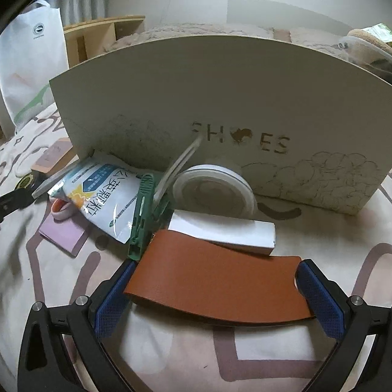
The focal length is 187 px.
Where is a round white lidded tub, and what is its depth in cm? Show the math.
Position in the image: (214, 193)
Endpoints: (174, 183), (254, 195)
Apparent size = sqrt((254 - 174)^2 + (195 - 183)^2) = 81 px
Actual size: about 4.8 cm
Depth = focal length * actual size / apparent size = 187 * 4.8 / 81 = 11.1 cm
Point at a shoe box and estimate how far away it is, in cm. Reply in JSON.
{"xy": [217, 105], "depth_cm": 9.9}
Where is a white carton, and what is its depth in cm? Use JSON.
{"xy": [224, 231], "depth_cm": 10.9}
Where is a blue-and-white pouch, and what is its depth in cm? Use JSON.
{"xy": [106, 196], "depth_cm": 11.3}
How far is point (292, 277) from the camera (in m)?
0.102
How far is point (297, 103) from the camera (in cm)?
8.5
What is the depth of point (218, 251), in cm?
10.1
